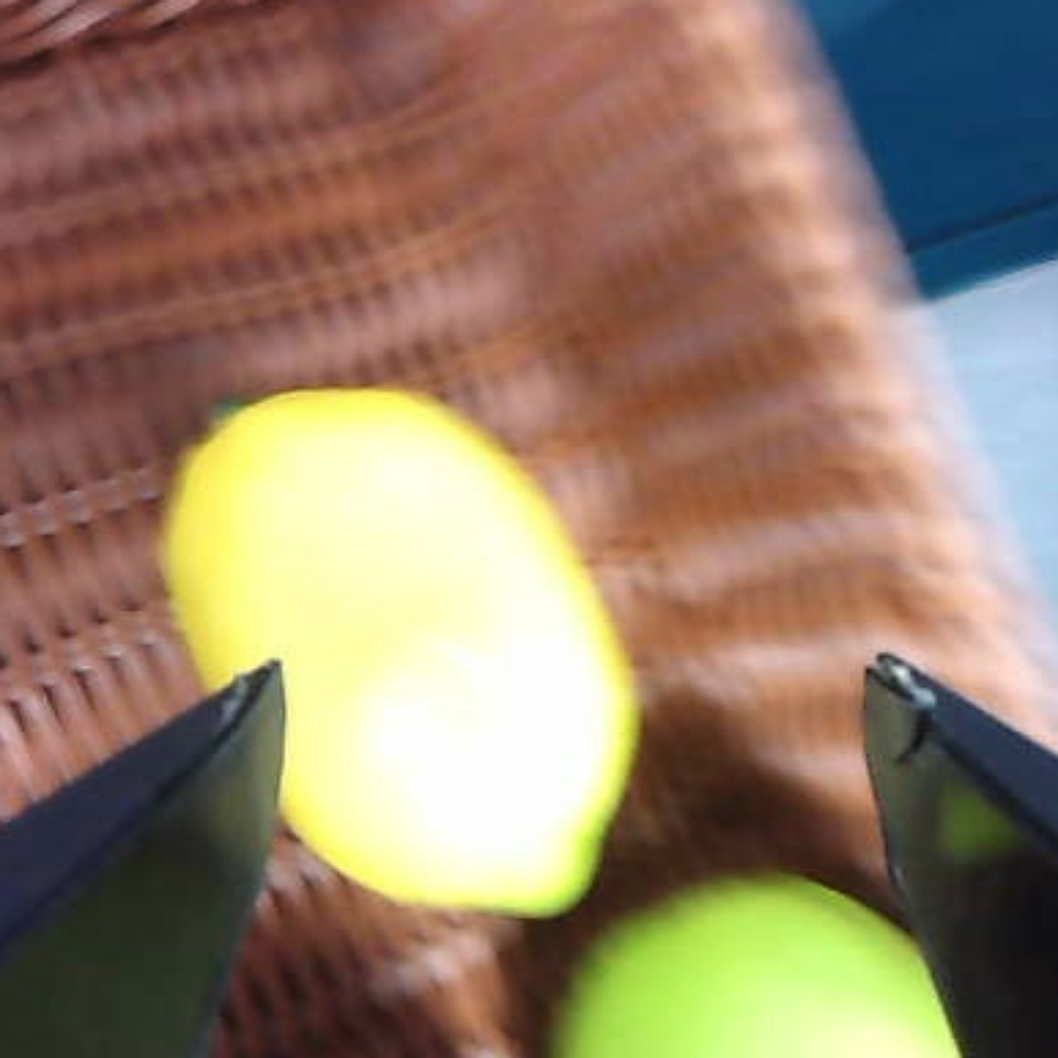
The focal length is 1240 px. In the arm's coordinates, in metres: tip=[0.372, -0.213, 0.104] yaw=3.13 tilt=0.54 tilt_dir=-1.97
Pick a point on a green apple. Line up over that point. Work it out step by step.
Green apple: pixel (766, 999)
Where the gripper would land: (528, 685)
Offset right in the image ≈ 0.030 m
Offset up in the image ≈ -0.041 m
Image right, in the arm's axes = (cos(yaw), sin(yaw)) = (cos(3.13), sin(3.13)) = (-1.000, 0.012)
Image up, in the arm's axes = (-sin(yaw), cos(yaw)) = (-0.012, -1.000)
Move = offset right · image right + offset up · image up = 0.030 · (-1.000, 0.012) + (-0.041) · (-0.012, -1.000) = (-0.030, 0.041) m
Goal = tip + move = (0.372, -0.213) + (-0.030, 0.041) = (0.342, -0.172) m
Distance to move = √((-0.030)² + 0.041²) = 0.051 m
Lined up to begin with (within 0.02 m)? 0.051 ≥ 0.02, so no
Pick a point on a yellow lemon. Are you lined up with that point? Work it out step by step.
Yellow lemon: pixel (407, 650)
Where the gripper would land: (528, 685)
Offset right in the image ≈ -0.016 m
Offset up in the image ≈ 0.005 m
Image right, in the arm's axes = (cos(yaw), sin(yaw)) = (cos(3.13), sin(3.13)) = (-1.000, 0.012)
Image up, in the arm's axes = (-sin(yaw), cos(yaw)) = (-0.012, -1.000)
Move = offset right · image right + offset up · image up = -0.016 · (-1.000, 0.012) + 0.005 · (-0.012, -1.000) = (0.016, -0.005) m
Goal = tip + move = (0.372, -0.213) + (0.016, -0.005) = (0.388, -0.218) m
Distance to move = √(0.016² + (-0.005)²) = 0.017 m
Lined up (within 0.02 m)? 0.017 < 0.02, so yes
